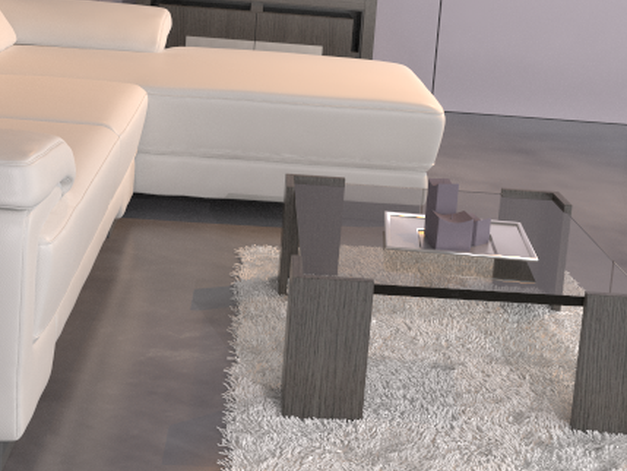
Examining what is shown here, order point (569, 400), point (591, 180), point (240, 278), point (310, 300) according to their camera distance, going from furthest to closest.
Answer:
point (591, 180)
point (240, 278)
point (569, 400)
point (310, 300)

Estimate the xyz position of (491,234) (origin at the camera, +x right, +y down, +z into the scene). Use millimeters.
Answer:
(386, -2, 2799)

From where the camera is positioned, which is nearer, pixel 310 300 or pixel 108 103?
pixel 310 300

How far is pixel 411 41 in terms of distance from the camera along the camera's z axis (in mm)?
6205

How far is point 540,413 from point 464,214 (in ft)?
1.43

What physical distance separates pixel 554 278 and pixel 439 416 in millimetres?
349

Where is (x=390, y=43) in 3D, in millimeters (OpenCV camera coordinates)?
(375, -929, 6205)

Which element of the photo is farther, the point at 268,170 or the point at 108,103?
the point at 268,170

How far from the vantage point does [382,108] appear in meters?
3.84

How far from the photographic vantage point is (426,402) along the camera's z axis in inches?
101

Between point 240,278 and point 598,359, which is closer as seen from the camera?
point 598,359

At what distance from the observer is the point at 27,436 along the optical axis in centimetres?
232

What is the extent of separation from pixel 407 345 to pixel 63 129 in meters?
0.92

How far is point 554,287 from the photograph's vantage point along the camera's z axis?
248 centimetres

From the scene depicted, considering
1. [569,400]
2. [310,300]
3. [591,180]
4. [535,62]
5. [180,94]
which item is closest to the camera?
[310,300]

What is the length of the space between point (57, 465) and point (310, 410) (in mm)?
482

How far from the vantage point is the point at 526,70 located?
6.26m

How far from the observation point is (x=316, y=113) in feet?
12.6

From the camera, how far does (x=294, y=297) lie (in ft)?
7.85

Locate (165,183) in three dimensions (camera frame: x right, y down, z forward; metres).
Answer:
(-0.44, -0.16, 3.89)

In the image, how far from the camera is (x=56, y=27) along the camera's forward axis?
14.4 feet

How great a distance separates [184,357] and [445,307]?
725mm

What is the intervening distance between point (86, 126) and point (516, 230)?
102 centimetres
